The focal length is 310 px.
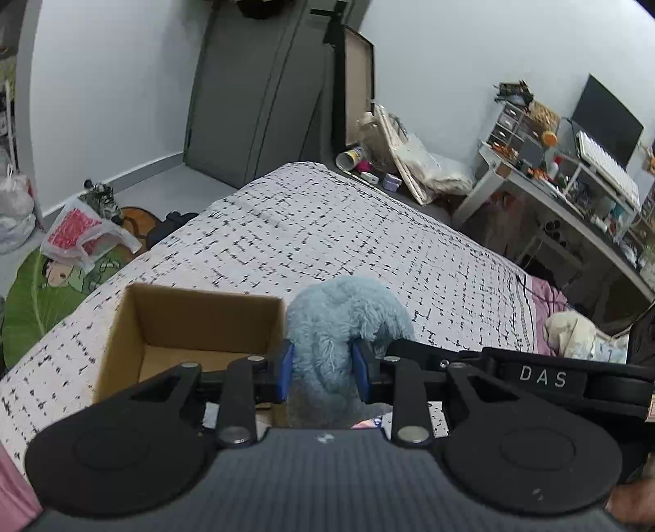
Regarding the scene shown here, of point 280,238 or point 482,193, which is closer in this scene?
point 280,238

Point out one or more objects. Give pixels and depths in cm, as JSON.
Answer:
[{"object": "bed", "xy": [369, 229], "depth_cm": 61.2}, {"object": "cluttered desk", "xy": [573, 192], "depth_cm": 76.8}, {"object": "grey wardrobe", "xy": [254, 94], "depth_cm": 123.0}, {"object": "open cardboard box", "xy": [193, 327], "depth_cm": 28.8}]

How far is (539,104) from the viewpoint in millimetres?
737

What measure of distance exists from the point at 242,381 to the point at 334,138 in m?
0.91

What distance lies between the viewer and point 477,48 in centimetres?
78.8

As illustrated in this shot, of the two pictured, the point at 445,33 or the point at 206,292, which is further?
the point at 445,33

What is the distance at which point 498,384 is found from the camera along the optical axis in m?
0.08

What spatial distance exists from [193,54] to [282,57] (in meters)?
0.50

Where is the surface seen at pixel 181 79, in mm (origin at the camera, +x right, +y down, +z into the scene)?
(-719, -971, 1177)

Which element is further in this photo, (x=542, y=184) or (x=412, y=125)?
(x=412, y=125)

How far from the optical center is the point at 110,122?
94.2 centimetres

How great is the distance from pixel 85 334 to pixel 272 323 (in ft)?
0.73

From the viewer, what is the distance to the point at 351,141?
91.1cm

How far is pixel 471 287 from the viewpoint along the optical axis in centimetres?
56.1

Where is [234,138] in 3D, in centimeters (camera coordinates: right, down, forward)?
(-45.4, -67.9, 139.1)

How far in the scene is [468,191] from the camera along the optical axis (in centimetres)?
84.6

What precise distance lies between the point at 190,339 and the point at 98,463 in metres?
0.28

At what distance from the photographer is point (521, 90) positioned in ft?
2.49
